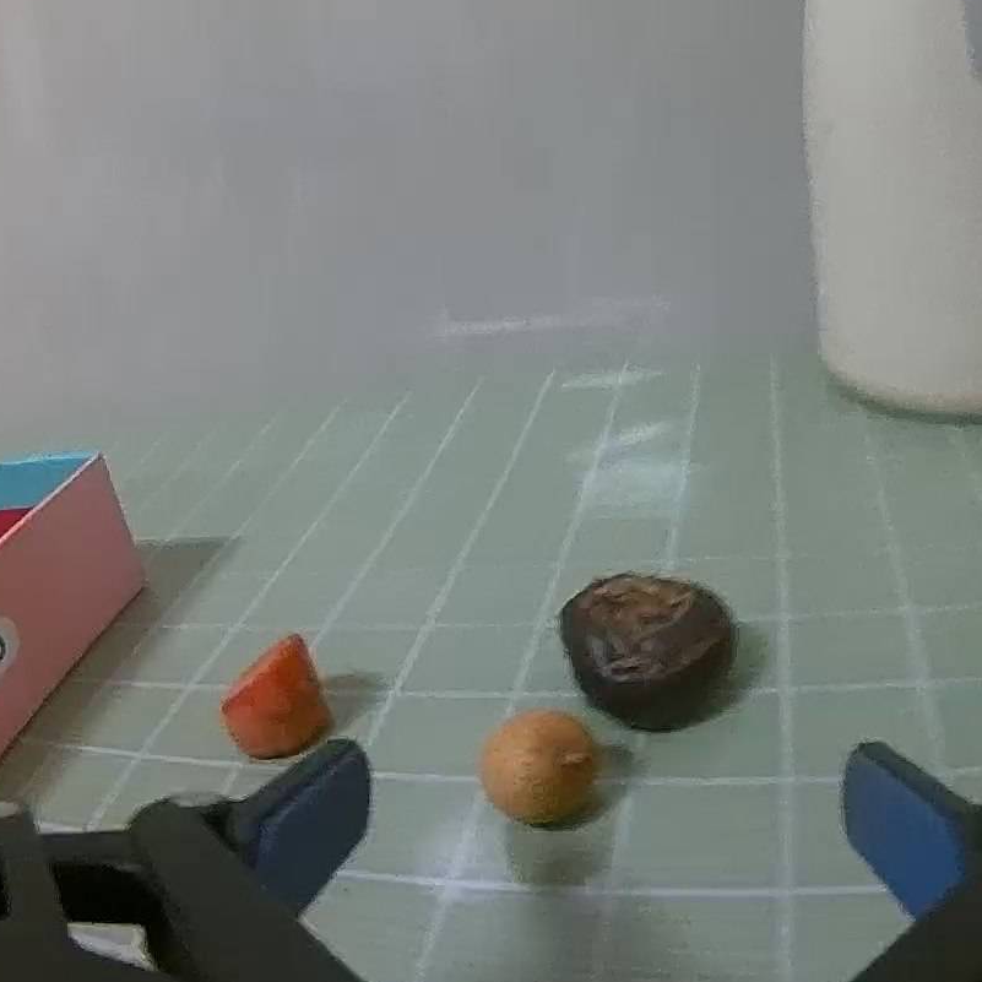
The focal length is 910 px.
### Suppose the picture is shown in a mirror. Does the cream thermos jug then appear on the left?
Yes.

### Scrolling through this picture from its upper end, which of the small tan round fruit located at 541,768 or the cream thermos jug do you come across first?
The cream thermos jug.

### Cropping slivers off the image's upper edge, which object is lost sooner, the cream thermos jug or the small tan round fruit located at 541,768?
The cream thermos jug.

### Suppose the cream thermos jug gets bumped leftward in the photo. Does that move it toward the centre?
Yes.

### Would lifting the dark wrinkled fruit located at 647,651 straight up in the picture leave it on the left side of the image?
No.

